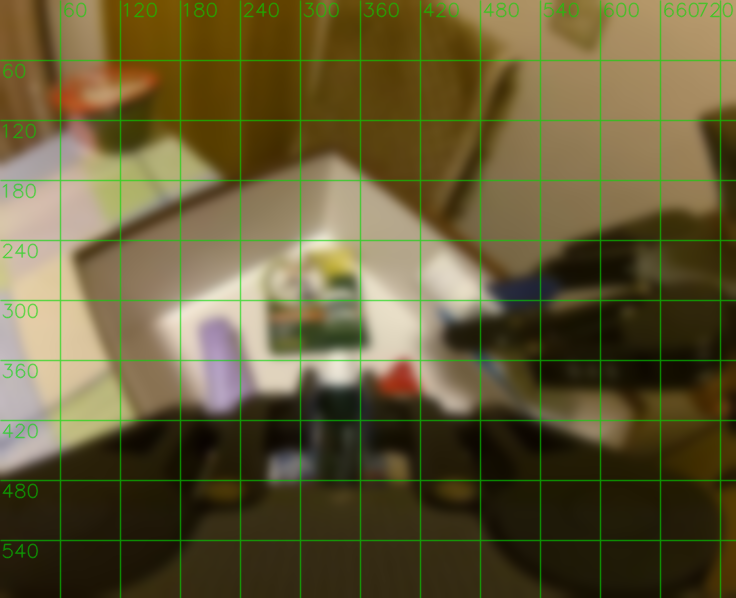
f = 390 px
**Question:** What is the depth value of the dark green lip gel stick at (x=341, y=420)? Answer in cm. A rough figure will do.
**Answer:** 15cm

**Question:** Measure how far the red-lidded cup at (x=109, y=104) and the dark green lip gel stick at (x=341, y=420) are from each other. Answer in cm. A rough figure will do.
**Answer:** 49cm

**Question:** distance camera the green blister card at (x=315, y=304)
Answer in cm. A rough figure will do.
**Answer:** 37cm

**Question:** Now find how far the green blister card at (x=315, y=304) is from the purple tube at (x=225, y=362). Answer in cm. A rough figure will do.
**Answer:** 11cm

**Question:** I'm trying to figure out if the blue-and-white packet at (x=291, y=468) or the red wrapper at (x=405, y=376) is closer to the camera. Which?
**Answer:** The blue-and-white packet

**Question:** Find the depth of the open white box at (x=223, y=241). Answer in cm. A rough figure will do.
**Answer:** 32cm

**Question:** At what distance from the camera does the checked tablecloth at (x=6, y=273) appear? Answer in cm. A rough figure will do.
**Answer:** 31cm

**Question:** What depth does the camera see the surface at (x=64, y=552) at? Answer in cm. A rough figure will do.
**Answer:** 3cm

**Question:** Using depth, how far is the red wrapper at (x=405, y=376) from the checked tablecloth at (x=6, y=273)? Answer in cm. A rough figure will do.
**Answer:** 45cm

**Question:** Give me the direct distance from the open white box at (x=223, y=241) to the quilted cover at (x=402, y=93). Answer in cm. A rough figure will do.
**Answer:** 53cm

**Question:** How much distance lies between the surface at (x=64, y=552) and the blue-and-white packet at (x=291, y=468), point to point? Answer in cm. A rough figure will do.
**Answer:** 23cm

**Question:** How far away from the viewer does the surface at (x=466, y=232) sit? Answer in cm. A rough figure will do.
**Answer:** 86cm

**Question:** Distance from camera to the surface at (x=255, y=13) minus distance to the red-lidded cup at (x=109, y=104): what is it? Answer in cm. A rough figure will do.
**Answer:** 26cm

